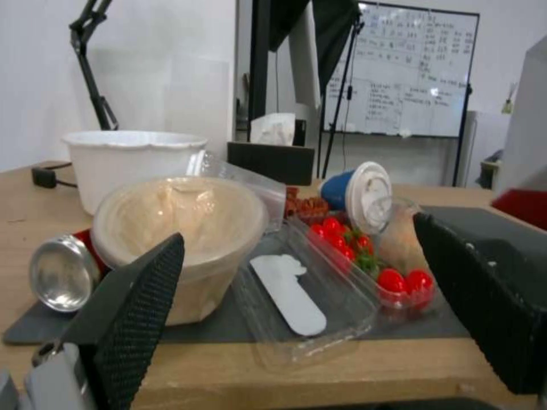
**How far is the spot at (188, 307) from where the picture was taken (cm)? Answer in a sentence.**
The spot at (188, 307) is at a depth of 21.0 centimeters.

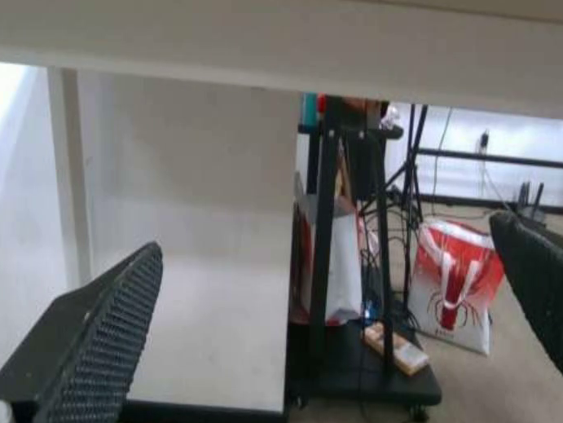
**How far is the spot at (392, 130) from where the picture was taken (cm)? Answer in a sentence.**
The spot at (392, 130) is at a depth of 99.6 centimeters.

